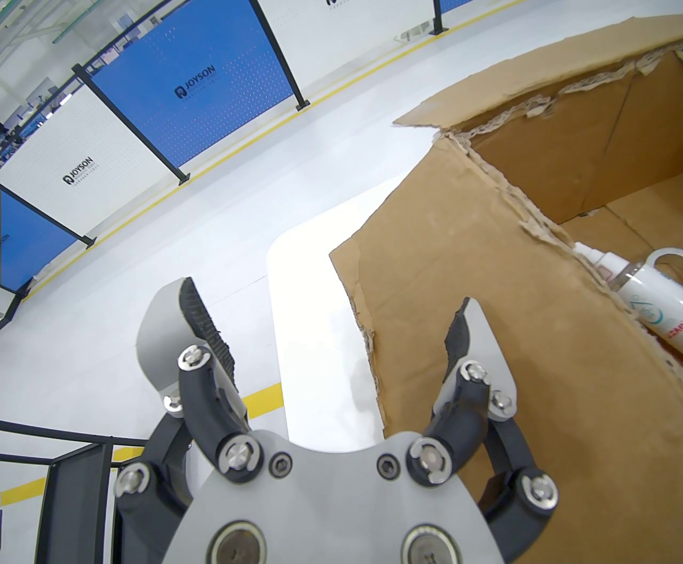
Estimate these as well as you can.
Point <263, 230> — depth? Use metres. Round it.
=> 1.62 metres
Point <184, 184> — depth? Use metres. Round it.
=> 2.50 metres
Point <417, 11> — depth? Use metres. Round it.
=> 2.12 metres
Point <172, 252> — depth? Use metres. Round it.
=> 1.92 metres
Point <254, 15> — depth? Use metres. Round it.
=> 1.86 metres
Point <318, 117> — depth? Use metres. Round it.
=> 2.14 metres
